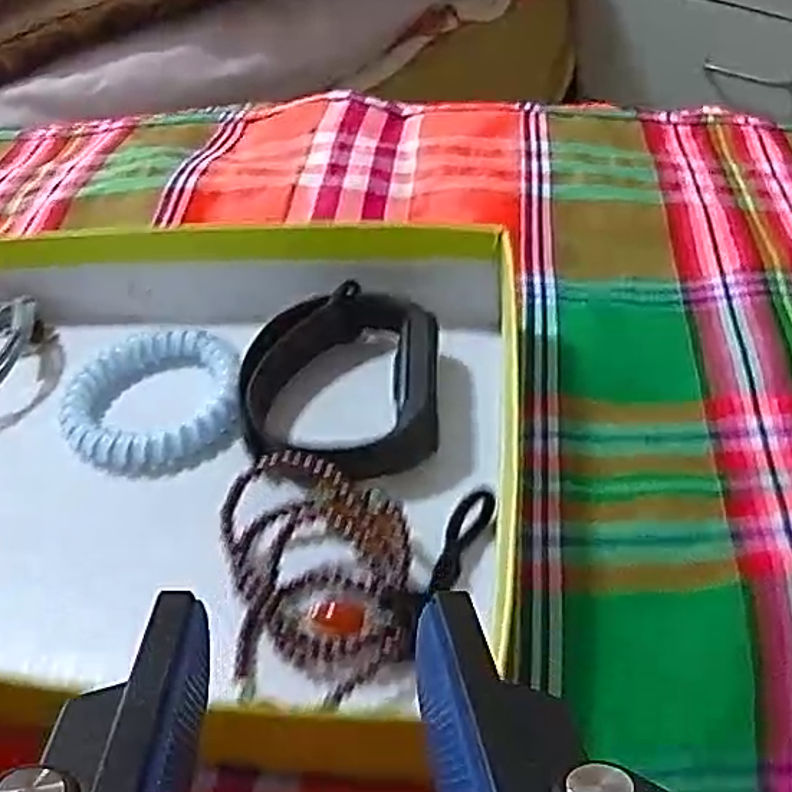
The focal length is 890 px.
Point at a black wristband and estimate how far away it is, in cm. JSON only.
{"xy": [331, 319], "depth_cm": 25.4}
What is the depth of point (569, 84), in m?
0.89
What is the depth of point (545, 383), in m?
0.24
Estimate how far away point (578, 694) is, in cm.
17.4
